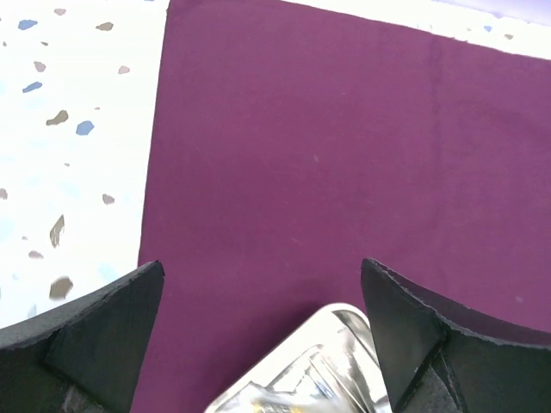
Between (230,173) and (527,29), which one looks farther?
(527,29)

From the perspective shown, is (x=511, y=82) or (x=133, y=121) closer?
(x=133, y=121)

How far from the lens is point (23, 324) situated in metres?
0.082

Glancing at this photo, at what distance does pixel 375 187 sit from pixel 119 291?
11.11 inches

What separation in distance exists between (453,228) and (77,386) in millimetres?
361

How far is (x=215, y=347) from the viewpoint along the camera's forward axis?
11.15 inches

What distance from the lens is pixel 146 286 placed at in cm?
12.7

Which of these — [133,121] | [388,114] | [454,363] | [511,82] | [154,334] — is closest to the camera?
[454,363]

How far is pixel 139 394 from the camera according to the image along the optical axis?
26.5cm

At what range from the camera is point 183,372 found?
0.901 feet

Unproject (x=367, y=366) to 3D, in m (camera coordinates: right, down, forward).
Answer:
(0.080, 0.146, 0.309)

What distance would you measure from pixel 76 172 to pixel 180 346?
16.9 centimetres

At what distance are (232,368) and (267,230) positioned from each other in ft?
0.402

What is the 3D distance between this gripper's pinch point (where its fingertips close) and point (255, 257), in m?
0.156

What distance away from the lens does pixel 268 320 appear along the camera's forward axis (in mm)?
297

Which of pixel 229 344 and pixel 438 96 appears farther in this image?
pixel 438 96

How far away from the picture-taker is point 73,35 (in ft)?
0.966

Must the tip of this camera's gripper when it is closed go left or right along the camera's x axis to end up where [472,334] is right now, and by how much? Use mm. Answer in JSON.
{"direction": "right", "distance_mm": 48}

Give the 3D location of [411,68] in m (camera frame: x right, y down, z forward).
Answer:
(0.146, -0.158, 0.372)

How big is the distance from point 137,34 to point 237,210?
0.614 feet

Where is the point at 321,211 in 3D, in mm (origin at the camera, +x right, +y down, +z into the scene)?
(39, 2, 324)

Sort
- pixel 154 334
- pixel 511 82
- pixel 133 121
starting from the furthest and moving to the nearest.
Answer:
pixel 511 82 > pixel 133 121 > pixel 154 334

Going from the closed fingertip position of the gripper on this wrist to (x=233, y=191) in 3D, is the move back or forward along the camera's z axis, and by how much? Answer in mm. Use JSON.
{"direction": "forward", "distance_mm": 158}

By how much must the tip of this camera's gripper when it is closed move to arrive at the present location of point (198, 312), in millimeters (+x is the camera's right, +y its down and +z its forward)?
(-62, 63, 136)

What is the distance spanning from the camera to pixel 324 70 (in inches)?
13.60

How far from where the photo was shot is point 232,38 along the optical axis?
1.070ft

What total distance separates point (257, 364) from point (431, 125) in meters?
0.304
